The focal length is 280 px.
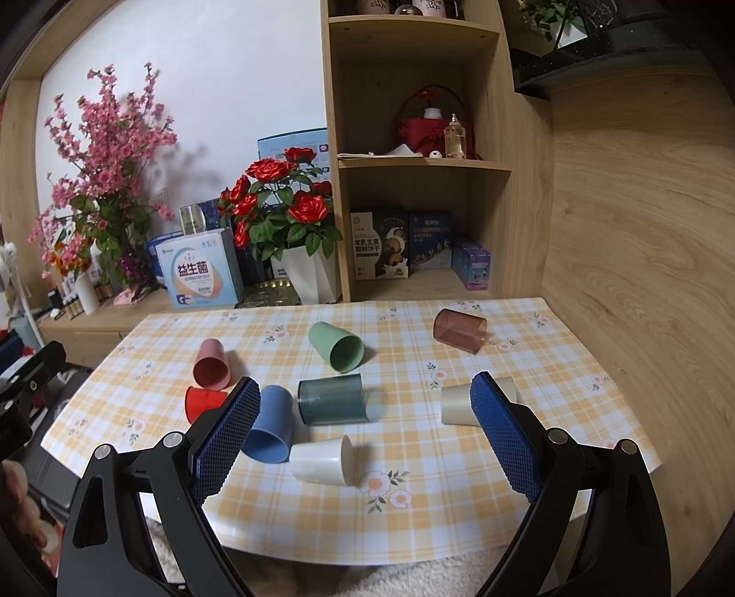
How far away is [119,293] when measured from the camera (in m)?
1.068

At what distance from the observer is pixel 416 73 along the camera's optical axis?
2.295 ft

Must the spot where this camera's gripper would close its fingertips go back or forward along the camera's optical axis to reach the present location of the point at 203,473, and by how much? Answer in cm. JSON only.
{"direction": "back", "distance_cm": 6.7}

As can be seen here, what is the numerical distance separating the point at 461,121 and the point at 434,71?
24.8 cm

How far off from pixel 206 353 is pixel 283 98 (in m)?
0.880

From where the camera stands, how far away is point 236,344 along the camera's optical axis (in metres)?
0.591

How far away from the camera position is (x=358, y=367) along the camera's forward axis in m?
0.510

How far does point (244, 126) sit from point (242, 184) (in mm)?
469

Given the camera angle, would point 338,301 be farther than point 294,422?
Yes

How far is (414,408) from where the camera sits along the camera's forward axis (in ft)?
1.356

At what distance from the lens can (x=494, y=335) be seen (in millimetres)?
564

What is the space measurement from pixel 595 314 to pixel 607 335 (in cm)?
5.8

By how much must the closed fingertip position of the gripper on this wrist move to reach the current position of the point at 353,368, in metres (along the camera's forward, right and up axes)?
(0.379, -0.018, -0.078)

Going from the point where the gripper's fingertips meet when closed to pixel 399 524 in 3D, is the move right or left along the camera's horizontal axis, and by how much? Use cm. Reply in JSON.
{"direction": "right", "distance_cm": 4.0}

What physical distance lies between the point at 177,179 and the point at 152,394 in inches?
35.80

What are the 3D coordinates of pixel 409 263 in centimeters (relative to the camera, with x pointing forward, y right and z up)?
(95.8, 15.8, 14.3)

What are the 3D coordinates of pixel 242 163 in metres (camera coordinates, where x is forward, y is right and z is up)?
(0.892, -0.446, 0.524)

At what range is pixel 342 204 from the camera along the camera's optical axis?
63.4cm

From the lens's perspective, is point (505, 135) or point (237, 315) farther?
point (237, 315)

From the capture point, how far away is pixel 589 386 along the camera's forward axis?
38.7 cm

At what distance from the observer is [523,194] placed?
0.576m

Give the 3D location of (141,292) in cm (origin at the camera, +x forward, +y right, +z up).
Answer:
(96.4, -97.2, 5.6)

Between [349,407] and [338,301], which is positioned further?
[338,301]

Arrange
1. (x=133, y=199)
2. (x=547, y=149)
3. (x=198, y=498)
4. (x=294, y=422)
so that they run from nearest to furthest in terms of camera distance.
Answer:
(x=198, y=498) → (x=294, y=422) → (x=547, y=149) → (x=133, y=199)

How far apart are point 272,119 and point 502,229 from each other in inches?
33.14

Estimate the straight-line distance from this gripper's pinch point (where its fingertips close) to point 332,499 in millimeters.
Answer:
255

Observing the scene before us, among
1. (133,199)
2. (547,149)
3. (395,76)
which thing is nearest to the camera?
(547,149)
